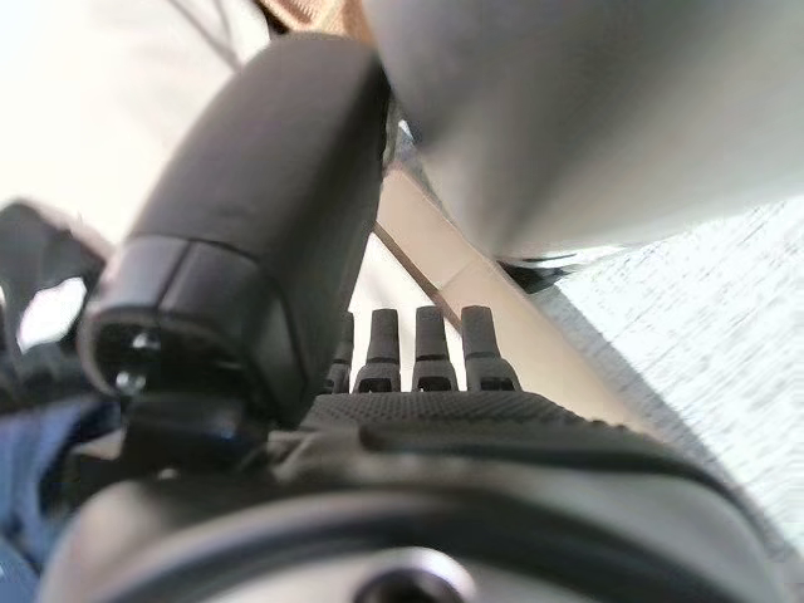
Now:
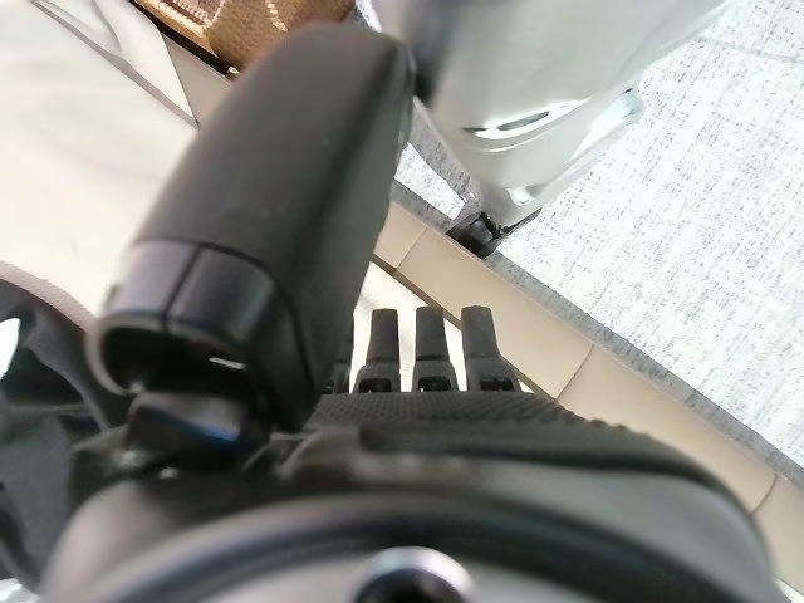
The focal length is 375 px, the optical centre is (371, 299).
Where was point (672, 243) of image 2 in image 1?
[758, 320]
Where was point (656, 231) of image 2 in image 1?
[742, 303]
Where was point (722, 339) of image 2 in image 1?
[789, 439]
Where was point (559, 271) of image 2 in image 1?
[619, 322]
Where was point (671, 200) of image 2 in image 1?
[768, 272]
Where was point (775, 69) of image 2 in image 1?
out of view
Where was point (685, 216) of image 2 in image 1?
[780, 294]
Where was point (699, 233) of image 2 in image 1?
[792, 316]
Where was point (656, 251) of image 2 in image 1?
[736, 325]
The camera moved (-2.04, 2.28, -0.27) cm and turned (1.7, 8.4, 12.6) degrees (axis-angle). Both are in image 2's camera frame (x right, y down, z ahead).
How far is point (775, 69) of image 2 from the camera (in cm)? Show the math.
Same point in image 1: out of view, so can't triangulate
Estimated depth: about 49.2 cm
